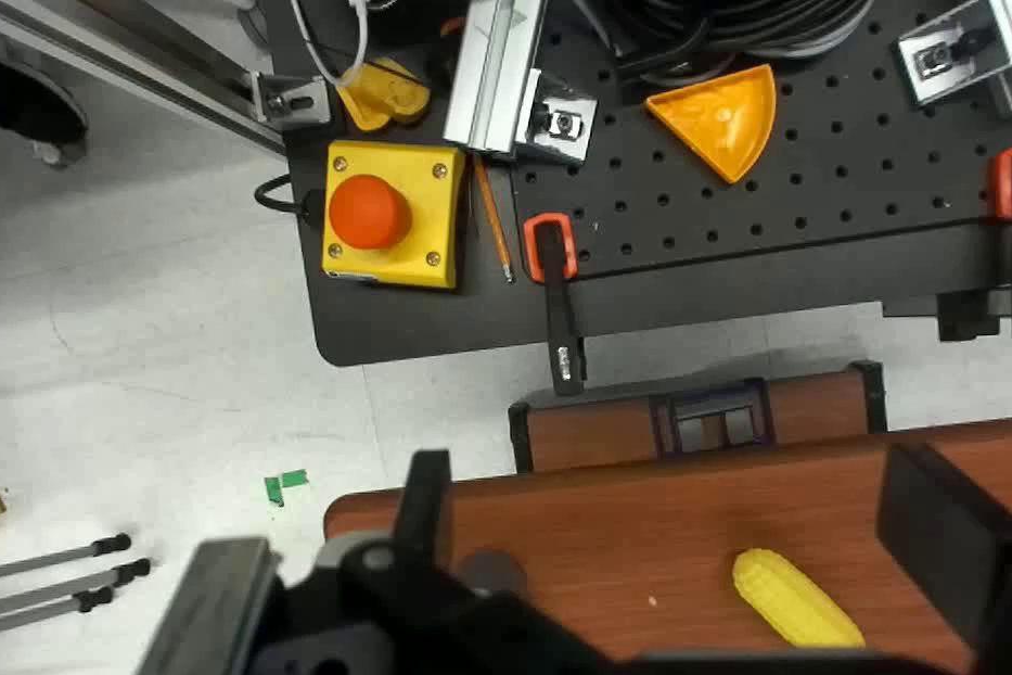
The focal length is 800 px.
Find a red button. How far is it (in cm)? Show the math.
Location: (369, 212)
Endpoints: (339, 185), (396, 242)
Span in the image = sqrt((396 - 339)^2 + (242 - 185)^2) = 81 px
Real span ≈ 4.2 cm
Distance = focal length * real span / span in the image = 800 * 4.2 / 81 = 41.5 cm
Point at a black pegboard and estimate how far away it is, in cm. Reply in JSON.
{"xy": [808, 217], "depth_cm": 46.7}
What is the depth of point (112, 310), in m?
1.283
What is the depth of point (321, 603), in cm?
11.4
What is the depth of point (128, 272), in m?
1.273
